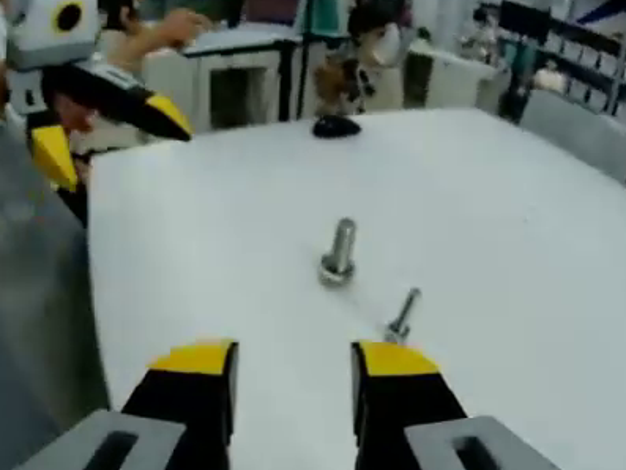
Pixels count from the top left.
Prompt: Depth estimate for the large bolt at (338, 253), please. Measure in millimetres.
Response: 304

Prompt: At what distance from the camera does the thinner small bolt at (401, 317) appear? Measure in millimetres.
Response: 260

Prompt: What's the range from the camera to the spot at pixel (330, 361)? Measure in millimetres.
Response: 255

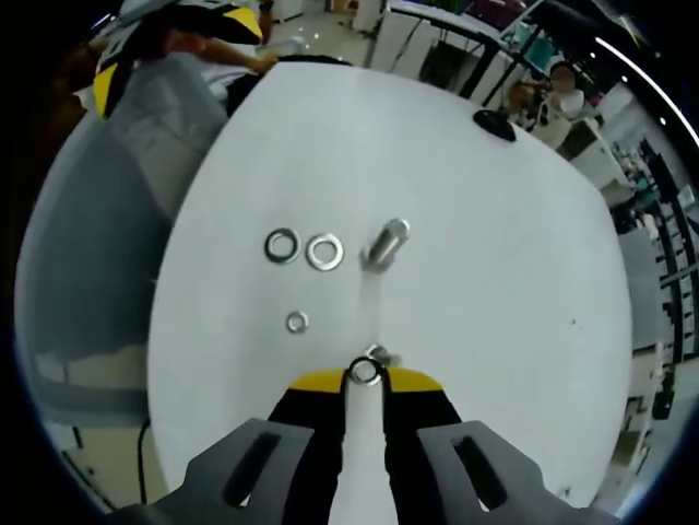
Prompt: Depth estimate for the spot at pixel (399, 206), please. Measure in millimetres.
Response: 247

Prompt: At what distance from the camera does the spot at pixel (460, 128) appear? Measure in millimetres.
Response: 328

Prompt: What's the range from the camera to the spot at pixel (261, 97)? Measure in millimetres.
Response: 275

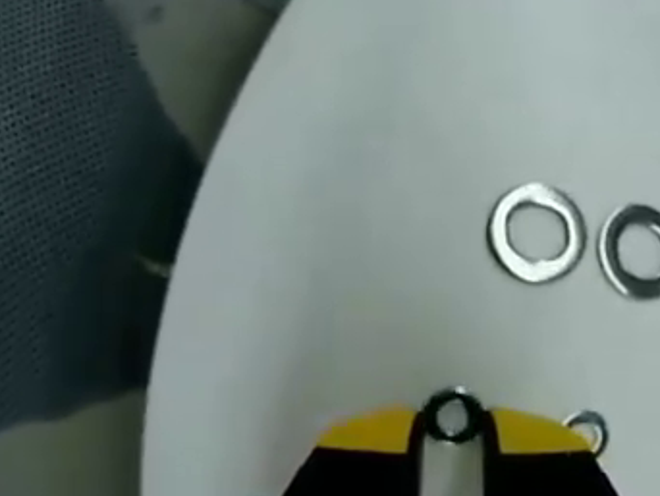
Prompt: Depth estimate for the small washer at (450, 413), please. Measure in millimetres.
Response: 117

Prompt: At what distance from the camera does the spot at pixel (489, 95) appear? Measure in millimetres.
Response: 146

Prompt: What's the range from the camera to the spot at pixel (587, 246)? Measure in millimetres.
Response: 119

